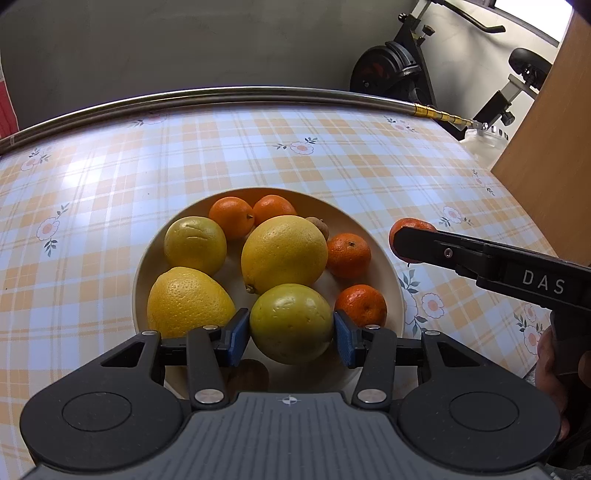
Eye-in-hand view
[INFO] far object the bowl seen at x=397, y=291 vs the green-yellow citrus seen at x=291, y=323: bowl
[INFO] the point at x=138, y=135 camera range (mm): 314
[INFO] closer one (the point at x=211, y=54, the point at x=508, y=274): point at x=508, y=274
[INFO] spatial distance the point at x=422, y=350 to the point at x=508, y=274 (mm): 56
